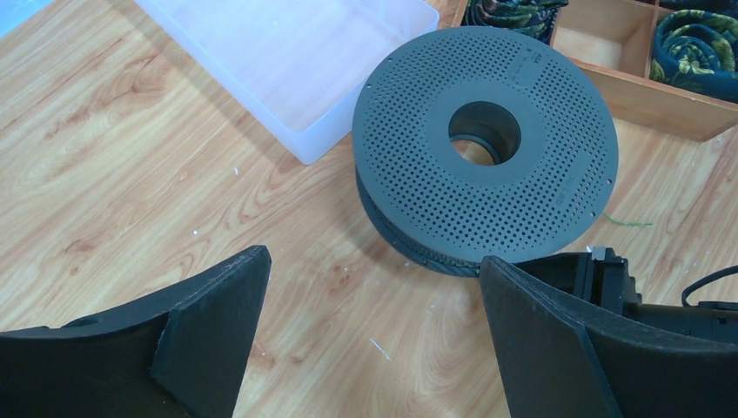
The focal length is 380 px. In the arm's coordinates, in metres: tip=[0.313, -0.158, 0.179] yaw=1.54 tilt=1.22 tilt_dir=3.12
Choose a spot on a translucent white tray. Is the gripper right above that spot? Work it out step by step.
Translucent white tray: at (291, 52)
Where the gripper would land: (381, 305)
Error right in the image: about -0.095 m
Error up in the image: about 0.247 m
Image right, in the arm's axes = (cos(yaw), sin(yaw)) = (cos(1.54), sin(1.54)) = (0.031, 1.000)
Image up, in the arm's axes = (-sin(yaw), cos(yaw)) = (-1.000, 0.031)
Move = error right * image right + error up * image up = -0.095 * (0.031, 1.000) + 0.247 * (-1.000, 0.031) = (-0.250, -0.087) m
Target = tip + move = (0.313, -0.158) + (-0.250, -0.087) = (0.063, -0.245) m
Distance to move = sqrt((-0.250)^2 + (-0.087)^2) = 0.265 m
Lined up (within 0.02 m)? 0.265 >= 0.02, so no
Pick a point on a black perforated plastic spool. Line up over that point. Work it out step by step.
Black perforated plastic spool: at (457, 211)
Where the gripper would land: (381, 305)
Error right in the image: about 0.053 m
Error up in the image: about 0.058 m
Image right, in the arm's axes = (cos(yaw), sin(yaw)) = (cos(1.54), sin(1.54)) = (0.031, 1.000)
Image up, in the arm's axes = (-sin(yaw), cos(yaw)) = (-1.000, 0.031)
Move = error right * image right + error up * image up = 0.053 * (0.031, 1.000) + 0.058 * (-1.000, 0.031) = (-0.056, 0.055) m
Target = tip + move = (0.313, -0.158) + (-0.056, 0.055) = (0.257, -0.103) m
Distance to move = sqrt((-0.056)^2 + 0.055^2) = 0.078 m
Lined up to begin with (within 0.02 m)? 0.078 >= 0.02, so no
